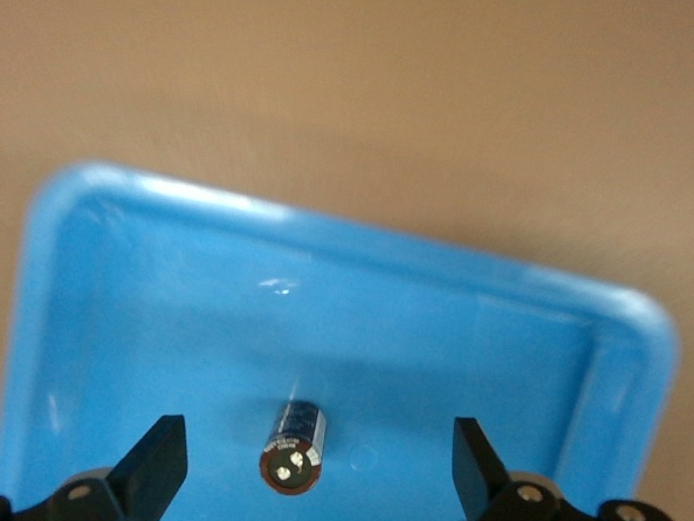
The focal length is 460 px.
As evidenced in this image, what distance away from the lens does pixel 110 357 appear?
0.810 feet

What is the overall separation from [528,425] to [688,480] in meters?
0.099

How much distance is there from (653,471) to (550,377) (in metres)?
0.084

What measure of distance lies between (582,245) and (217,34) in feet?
0.709

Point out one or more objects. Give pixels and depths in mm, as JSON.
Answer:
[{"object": "capacitor", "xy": [294, 450], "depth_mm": 200}]

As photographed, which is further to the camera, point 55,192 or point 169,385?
point 169,385

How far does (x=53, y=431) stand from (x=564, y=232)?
0.966 feet

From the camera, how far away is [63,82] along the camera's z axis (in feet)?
0.759

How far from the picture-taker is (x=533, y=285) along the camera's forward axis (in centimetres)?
21.7

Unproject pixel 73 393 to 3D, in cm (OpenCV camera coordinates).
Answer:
(-15.1, 7.4, 24.7)

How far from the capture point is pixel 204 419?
250 millimetres

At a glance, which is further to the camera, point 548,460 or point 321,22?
point 548,460

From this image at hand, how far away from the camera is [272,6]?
22.6 centimetres

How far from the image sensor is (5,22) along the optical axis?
0.750 ft

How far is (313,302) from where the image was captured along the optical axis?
241mm

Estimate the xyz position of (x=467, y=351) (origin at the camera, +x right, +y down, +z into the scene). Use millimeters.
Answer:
(65, 49, 243)

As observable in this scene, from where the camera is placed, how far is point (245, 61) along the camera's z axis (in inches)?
9.03
